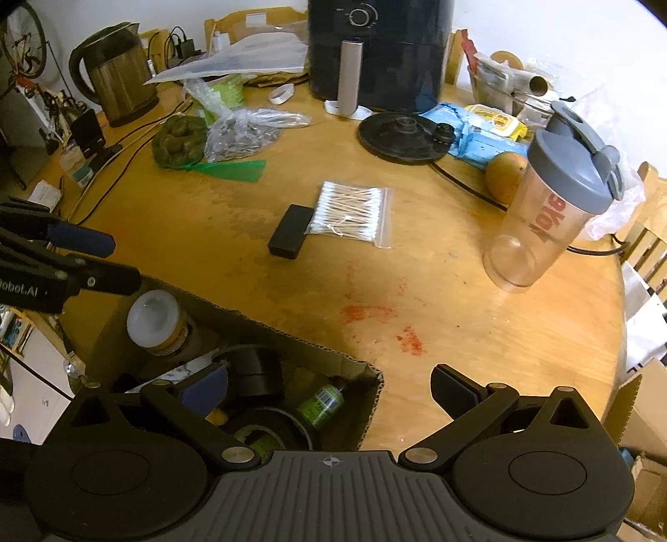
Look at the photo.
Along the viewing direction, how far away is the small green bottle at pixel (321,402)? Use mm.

Roughly 220 millimeters.

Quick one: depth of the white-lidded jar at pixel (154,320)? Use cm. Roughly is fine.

Its depth is about 23 centimeters.

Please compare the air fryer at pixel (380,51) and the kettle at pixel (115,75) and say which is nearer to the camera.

Pretty sure it's the air fryer.

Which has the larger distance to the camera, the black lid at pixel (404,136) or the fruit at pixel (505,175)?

Farther: the black lid

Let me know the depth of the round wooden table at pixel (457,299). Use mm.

Its depth is about 303 millimeters.

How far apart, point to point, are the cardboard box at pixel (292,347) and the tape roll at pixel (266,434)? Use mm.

About 70 millimeters apart.

